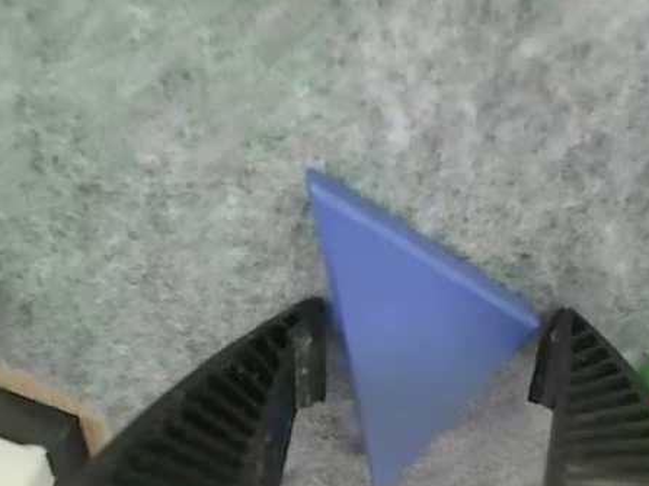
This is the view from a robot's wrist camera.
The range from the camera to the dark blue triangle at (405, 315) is 109 millimeters.
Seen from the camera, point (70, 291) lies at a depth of 118 millimeters.
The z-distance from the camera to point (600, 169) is 104 millimeters.
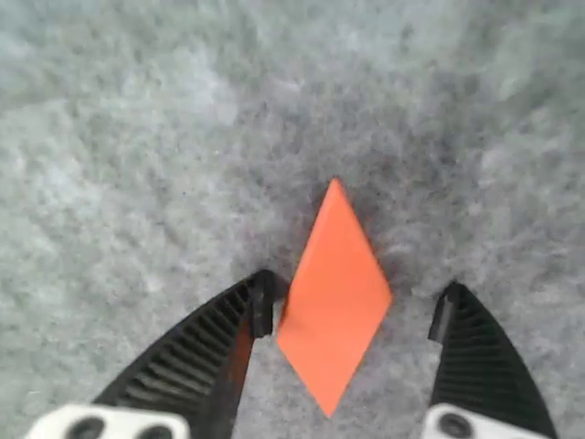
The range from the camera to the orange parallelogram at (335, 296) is 107 millimeters.
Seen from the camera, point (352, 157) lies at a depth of 100 millimeters.
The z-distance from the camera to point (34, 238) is 111 millimeters.
